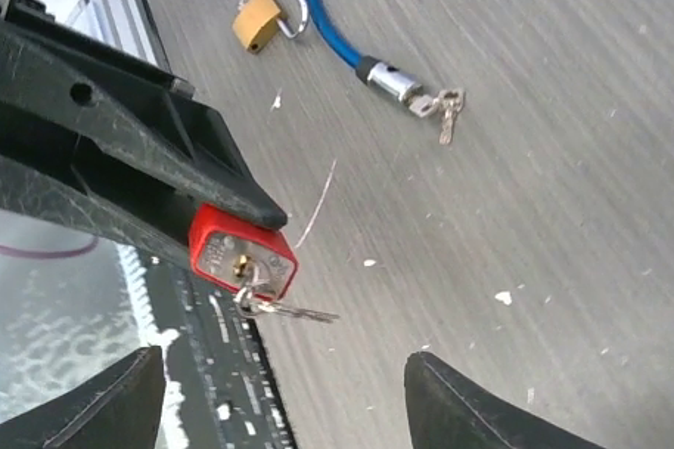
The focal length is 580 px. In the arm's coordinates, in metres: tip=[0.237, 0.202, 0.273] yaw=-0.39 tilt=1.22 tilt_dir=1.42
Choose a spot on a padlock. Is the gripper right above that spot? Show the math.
Padlock: pixel (235, 253)
Spot straight below the gripper: (516, 416)
Gap right in the image ≈ -0.027 m
Gap up in the image ≈ 0.039 m
Image right, in the arm's axes = (cos(yaw), sin(yaw)) = (cos(-0.39), sin(-0.39)) = (0.925, -0.380)
Image up, in the arm's axes = (-sin(yaw), cos(yaw)) = (0.380, 0.925)
Move = gap right × image right + gap up × image up = -0.027 × (0.925, -0.380) + 0.039 × (0.380, 0.925) = (-0.010, 0.046) m
Target = tip + move = (0.237, 0.202) + (-0.010, 0.046) = (0.227, 0.248) m
Length of the move = √((-0.010)² + 0.046²) = 0.047 m
Lined up (within 0.02 m)? 0.047 ≥ 0.02, so no
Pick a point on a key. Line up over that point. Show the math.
Key: pixel (452, 98)
Spot straight below the gripper: (516, 416)
Gap right in the image ≈ -0.018 m
Gap up in the image ≈ 0.228 m
Image right, in the arm's axes = (cos(yaw), sin(yaw)) = (cos(-0.39), sin(-0.39)) = (0.925, -0.380)
Image up, in the arm's axes = (-sin(yaw), cos(yaw)) = (0.380, 0.925)
Move = gap right × image right + gap up × image up = -0.018 × (0.925, -0.380) + 0.228 × (0.380, 0.925) = (0.070, 0.218) m
Target = tip + move = (0.237, 0.202) + (0.070, 0.218) = (0.307, 0.420) m
Length of the move = √(0.070² + 0.218²) = 0.229 m
Lined up before the move (within 0.02 m)? 0.229 ≥ 0.02, so no
